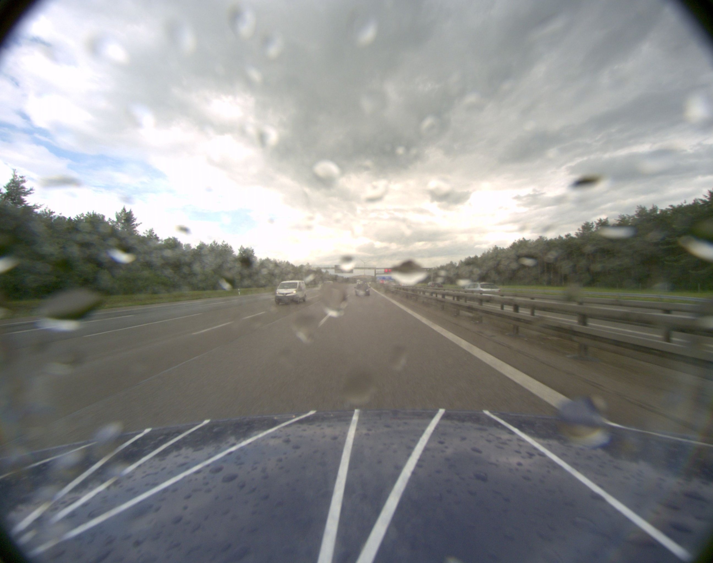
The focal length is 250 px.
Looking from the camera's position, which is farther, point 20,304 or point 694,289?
point 694,289

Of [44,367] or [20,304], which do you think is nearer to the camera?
[44,367]

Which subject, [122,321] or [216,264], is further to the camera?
[216,264]

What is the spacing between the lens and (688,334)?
4.92 m

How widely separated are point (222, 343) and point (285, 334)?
181 cm

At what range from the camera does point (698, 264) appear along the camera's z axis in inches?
1358

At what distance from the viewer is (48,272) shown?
22711 millimetres

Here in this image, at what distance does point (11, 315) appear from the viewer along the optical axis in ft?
56.7

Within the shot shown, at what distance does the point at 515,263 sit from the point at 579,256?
50.6ft

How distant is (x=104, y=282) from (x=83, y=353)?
3051cm

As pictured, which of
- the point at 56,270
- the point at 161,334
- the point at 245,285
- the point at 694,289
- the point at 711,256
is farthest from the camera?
the point at 245,285

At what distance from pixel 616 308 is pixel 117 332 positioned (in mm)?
16073

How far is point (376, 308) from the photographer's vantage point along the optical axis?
15489mm

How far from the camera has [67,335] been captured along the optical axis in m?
9.14

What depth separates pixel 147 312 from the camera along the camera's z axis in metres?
16.9

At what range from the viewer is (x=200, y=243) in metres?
65.5

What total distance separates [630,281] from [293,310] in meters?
70.4

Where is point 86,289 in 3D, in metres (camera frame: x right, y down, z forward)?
(-29.16, 0.57, 26.87)

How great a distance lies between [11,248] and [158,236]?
96.8 ft

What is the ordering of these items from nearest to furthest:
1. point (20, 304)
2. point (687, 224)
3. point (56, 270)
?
point (20, 304)
point (56, 270)
point (687, 224)

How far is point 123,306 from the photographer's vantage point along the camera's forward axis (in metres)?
21.7

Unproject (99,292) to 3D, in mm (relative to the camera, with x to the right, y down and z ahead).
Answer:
(-29124, 936, 28206)

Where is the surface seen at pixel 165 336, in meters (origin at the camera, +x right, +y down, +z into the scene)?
(-6.54, 1.78, 8.49)
